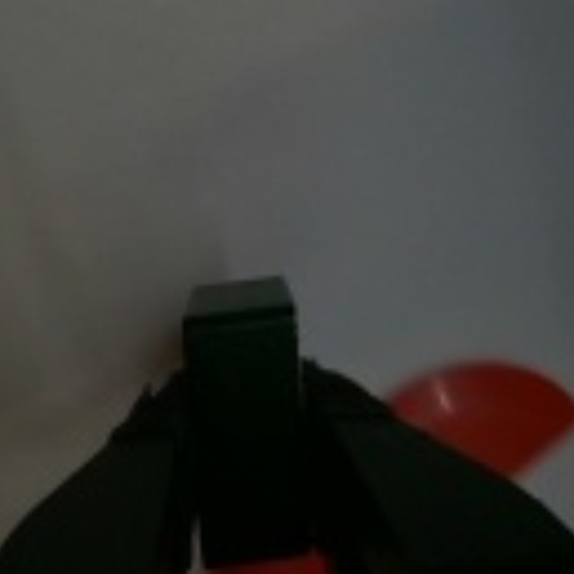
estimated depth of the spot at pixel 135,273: 16.7 centimetres
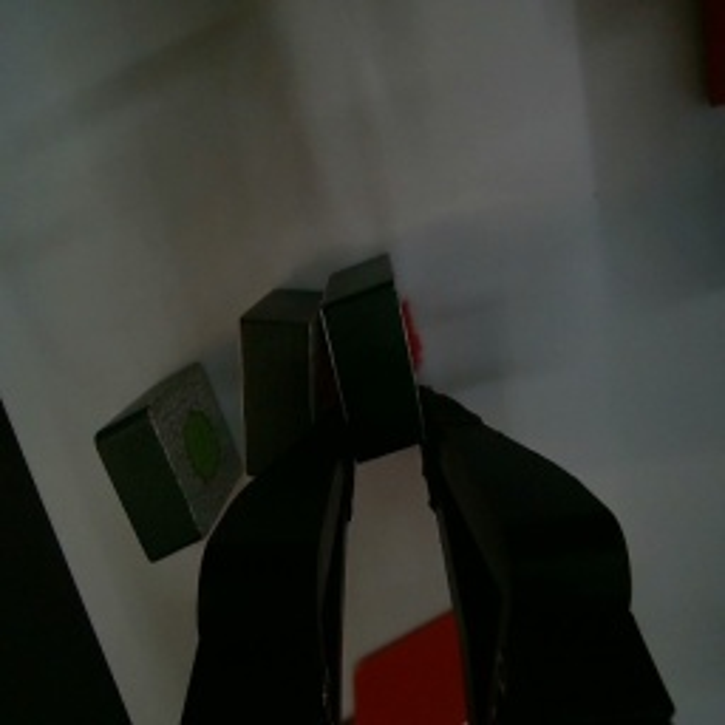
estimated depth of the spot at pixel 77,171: 14.8 centimetres
